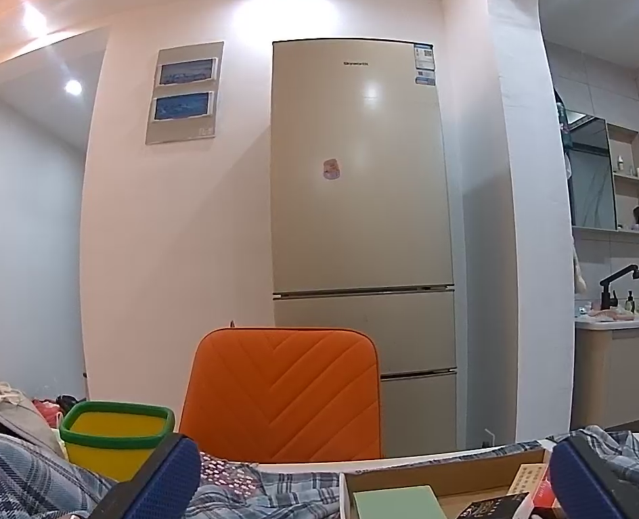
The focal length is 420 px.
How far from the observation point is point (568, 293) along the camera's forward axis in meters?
1.246

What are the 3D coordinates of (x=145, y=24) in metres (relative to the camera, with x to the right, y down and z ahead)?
(-0.913, -1.224, 1.755)

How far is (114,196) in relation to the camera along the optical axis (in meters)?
1.675

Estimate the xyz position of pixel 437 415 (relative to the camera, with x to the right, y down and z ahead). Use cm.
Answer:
(34.5, 45.8, 112.9)

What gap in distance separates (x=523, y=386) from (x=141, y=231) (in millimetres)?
1603

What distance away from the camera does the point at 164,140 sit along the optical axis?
66.93 inches

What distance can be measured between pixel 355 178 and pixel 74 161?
3.188 m

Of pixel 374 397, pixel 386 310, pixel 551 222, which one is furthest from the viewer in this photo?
pixel 551 222

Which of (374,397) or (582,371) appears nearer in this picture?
(374,397)

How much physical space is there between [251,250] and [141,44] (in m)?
1.227

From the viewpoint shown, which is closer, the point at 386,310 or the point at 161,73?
the point at 386,310

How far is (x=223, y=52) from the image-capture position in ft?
5.719

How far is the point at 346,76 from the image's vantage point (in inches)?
47.69

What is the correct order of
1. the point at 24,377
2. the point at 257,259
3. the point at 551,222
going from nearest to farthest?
the point at 551,222 < the point at 257,259 < the point at 24,377

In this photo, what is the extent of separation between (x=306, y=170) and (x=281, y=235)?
0.202m

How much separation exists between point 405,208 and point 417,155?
0.570 ft

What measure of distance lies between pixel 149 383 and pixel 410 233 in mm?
1231

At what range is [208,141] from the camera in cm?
170.3

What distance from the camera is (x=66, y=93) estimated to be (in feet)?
7.715

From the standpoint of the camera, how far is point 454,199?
1.730 metres

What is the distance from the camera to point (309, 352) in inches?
24.89

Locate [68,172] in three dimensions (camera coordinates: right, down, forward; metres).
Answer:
(-2.235, -0.836, 3.154)

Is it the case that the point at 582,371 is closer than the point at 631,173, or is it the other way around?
the point at 582,371
